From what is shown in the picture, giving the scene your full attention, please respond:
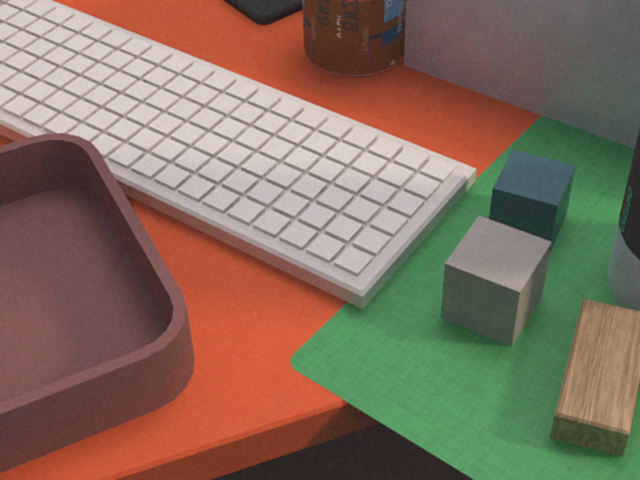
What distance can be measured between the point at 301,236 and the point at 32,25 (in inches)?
11.95

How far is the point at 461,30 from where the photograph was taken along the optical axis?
28.53 inches

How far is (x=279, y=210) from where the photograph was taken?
641 millimetres

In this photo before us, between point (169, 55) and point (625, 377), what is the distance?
0.394 meters

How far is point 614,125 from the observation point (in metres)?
0.699

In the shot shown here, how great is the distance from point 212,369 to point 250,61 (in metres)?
0.286

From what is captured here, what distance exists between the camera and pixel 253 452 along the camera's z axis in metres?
0.556

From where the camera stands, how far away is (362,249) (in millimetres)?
617

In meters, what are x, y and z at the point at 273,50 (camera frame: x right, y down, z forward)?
(-0.034, -0.139, 0.791)

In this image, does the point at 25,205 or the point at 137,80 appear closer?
the point at 25,205

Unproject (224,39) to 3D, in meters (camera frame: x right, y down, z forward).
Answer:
(-0.071, -0.149, 0.803)

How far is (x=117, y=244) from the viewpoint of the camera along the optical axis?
0.642 meters

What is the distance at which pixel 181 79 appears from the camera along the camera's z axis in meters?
0.738

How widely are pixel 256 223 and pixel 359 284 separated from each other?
2.99 inches

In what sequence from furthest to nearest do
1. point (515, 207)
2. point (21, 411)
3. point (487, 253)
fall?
point (515, 207) → point (487, 253) → point (21, 411)

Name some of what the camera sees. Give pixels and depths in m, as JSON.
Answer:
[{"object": "block", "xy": [600, 379], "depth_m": 0.538}, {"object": "keyboard", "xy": [226, 149], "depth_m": 0.682}]

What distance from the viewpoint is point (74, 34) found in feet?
2.569

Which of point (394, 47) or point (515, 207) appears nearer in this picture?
point (515, 207)
